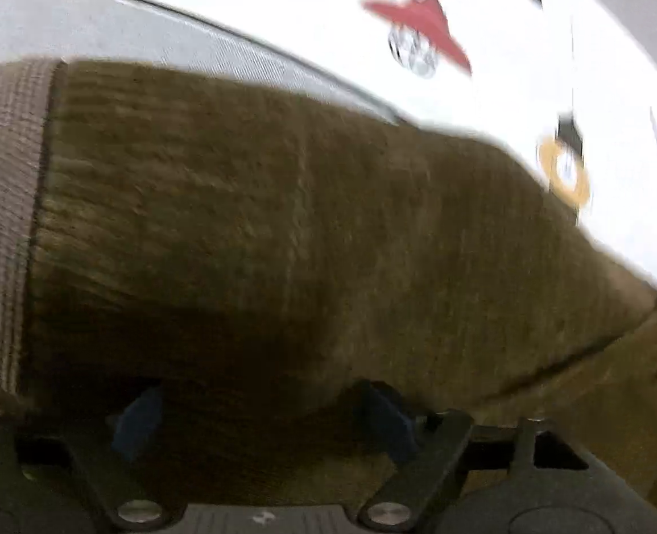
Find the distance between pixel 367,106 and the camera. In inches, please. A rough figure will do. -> It's 8 in away.
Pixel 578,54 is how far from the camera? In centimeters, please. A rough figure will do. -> The depth is 29 cm.
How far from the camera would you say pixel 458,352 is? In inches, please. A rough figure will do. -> That's 7 in.
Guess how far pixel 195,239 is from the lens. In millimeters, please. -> That's 114 mm.
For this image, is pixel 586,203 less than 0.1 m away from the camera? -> no
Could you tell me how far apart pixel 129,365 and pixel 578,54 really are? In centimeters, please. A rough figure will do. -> Roughly 39 cm in a straight line.
